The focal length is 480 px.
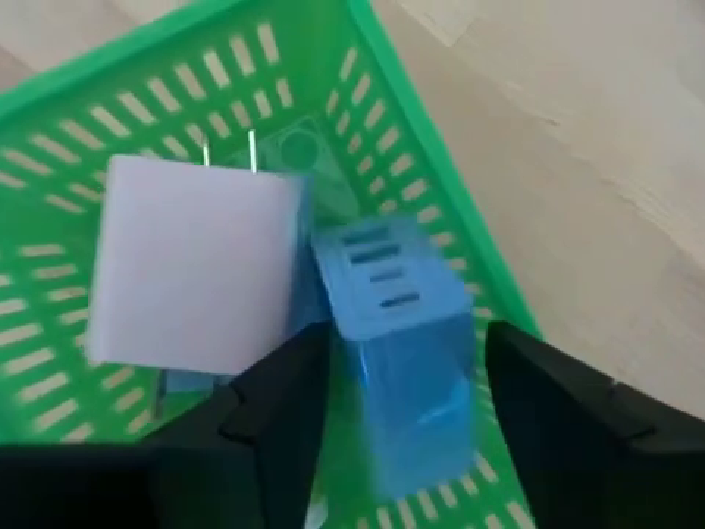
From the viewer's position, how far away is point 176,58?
4.05 inches

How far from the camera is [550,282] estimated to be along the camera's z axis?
16.5cm

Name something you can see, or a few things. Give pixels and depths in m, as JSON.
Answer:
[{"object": "blue block", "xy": [397, 353], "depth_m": 0.092}, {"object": "green basket", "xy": [400, 119], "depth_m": 0.107}, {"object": "white charger", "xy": [194, 279], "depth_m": 0.101}]

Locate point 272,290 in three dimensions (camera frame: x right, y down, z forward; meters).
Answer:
(-0.017, 0.005, 0.103)

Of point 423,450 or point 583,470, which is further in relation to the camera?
point 423,450

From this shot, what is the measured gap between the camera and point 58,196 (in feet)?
0.406

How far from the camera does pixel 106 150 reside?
0.119 m

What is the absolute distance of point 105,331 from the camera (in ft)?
0.327

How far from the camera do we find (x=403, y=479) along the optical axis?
10.3 centimetres

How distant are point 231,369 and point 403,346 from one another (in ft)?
0.120

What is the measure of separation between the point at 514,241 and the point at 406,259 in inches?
2.91

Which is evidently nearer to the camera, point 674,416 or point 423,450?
point 674,416

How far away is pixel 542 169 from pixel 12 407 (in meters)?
0.164

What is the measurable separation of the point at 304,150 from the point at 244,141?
0.062 feet

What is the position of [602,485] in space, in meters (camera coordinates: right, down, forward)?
(0.033, 0.029, 0.062)

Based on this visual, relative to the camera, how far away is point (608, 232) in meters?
0.166

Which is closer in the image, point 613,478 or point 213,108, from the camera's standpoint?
point 613,478

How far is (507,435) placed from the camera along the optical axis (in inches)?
3.67
